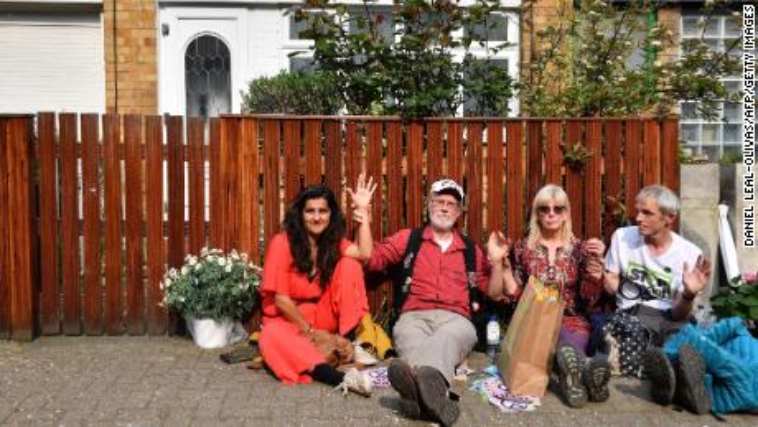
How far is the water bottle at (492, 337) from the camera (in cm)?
568.0
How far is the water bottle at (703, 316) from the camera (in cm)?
577.5
